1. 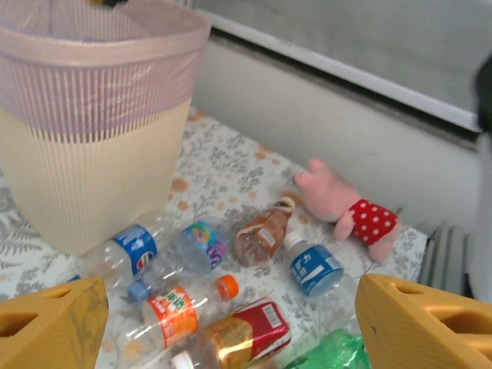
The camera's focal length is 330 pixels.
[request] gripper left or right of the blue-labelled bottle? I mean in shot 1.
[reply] Left
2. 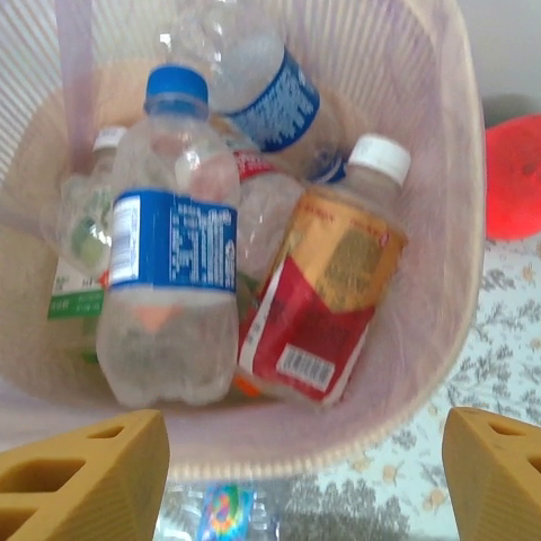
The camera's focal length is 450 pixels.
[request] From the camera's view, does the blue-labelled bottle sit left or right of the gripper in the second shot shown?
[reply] Left
